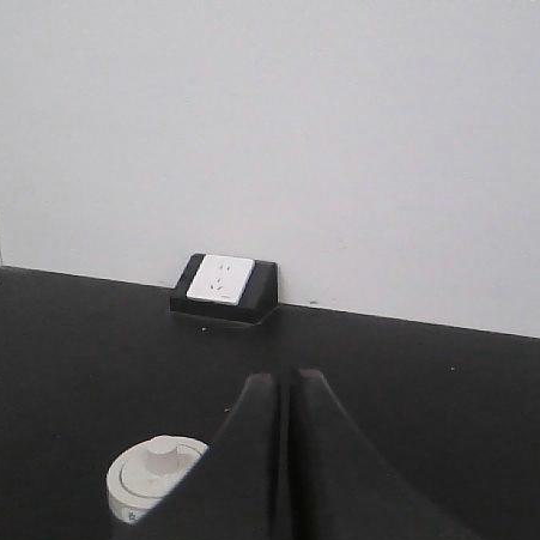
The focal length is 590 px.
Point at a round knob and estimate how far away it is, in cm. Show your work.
Pixel: (163, 461)
Edges: (162, 436), (162, 474)
Apparent span = 474 - 436 = 38 px
Real span ≈ 2.8 cm
Distance from the camera = focal length * real span / apparent span = 590 * 2.8 / 38 = 43.5 cm
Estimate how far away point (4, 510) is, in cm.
51.1
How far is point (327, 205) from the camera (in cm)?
86.3
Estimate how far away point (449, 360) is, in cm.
75.4
